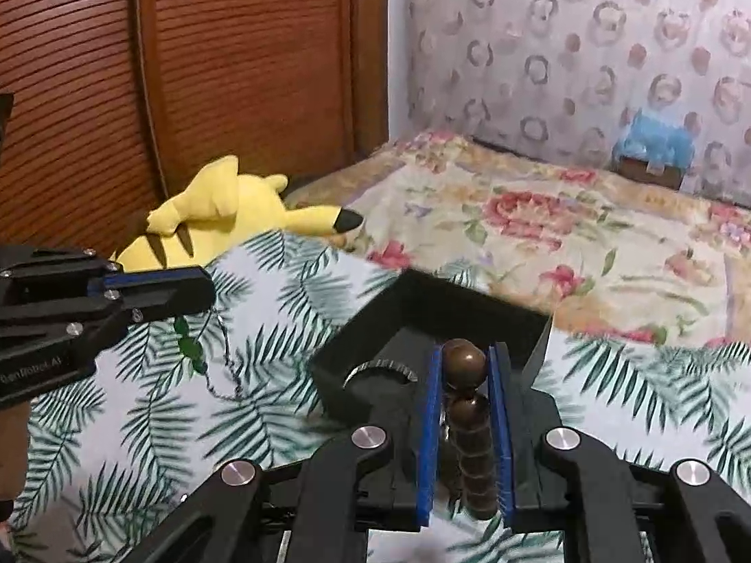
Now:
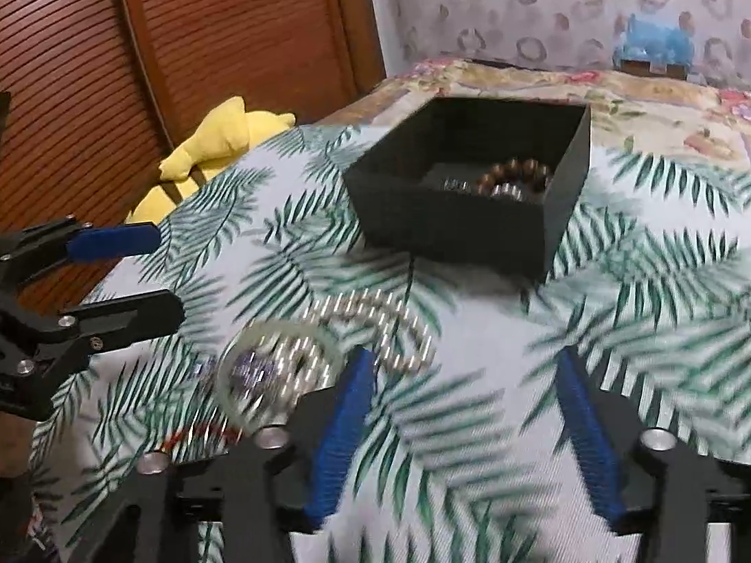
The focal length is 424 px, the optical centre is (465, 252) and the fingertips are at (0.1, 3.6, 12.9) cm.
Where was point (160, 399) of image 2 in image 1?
[138, 512]
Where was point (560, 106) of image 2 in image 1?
[523, 311]
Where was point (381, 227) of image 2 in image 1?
[338, 409]
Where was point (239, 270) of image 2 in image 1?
[211, 403]
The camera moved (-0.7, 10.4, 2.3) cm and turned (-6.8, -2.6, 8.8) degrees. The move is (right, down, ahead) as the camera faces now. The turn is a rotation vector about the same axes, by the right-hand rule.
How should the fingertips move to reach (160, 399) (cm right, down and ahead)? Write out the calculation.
In image 1: (138, 512)
Lens distortion: too large to triangulate
Depth by eye ≈ 20.1 cm
Right of the camera ≈ -18.9 cm
Down from the camera ≈ 9.1 cm
From the fingertips = (right, down, depth) - fingertips = (-18.9, 9.1, 20.1) - (0.1, 3.6, 12.9) = (-19.0, 5.5, 7.2) cm
Between the fingers? no
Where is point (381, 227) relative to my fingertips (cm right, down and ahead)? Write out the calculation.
In image 1: (338, 409)
Lens distortion: too large to triangulate
Depth by eye ≈ 26.7 cm
Right of the camera = (x - centre x) * depth / focal length = (381 - 465) * 26.7 / 424 = -5.3 cm
Down from the camera = (y - centre y) * depth / focal length = (227 - 252) * 26.7 / 424 = -1.6 cm
From the fingertips = (right, down, depth) - fingertips = (-5.3, -1.6, 26.7) - (0.1, 3.6, 12.9) = (-5.4, -5.2, 13.8) cm
Between the fingers? no
